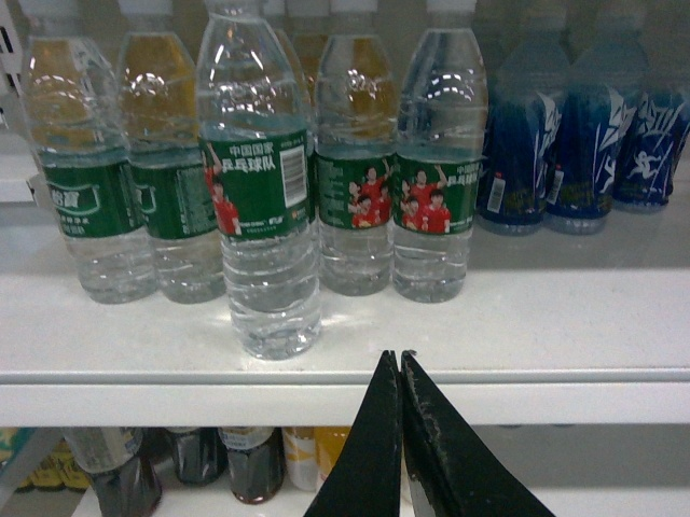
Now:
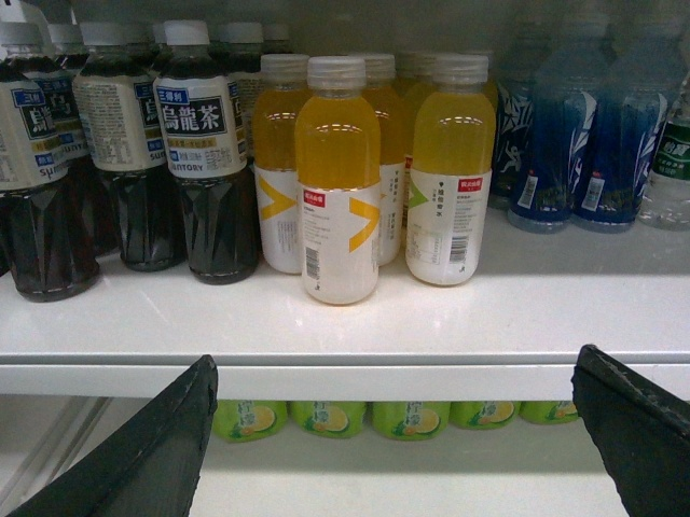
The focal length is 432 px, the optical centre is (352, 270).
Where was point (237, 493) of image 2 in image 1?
out of view
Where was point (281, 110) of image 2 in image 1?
hidden
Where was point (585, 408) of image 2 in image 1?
on the gripper
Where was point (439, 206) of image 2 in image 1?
hidden
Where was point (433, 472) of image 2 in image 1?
out of view
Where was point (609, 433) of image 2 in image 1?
on the gripper
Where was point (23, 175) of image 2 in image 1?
[117, 460]
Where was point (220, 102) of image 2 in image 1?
hidden
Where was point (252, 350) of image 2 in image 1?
out of view
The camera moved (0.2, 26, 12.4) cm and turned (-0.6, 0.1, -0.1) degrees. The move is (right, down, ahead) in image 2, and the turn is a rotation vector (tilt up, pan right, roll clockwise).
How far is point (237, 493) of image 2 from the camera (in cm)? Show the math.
In image 1: out of view, so can't triangulate
Depth by eye ~ 49.2 cm
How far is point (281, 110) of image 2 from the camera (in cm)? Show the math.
In image 1: hidden, so can't triangulate
Depth by eye ~ 33.8 cm
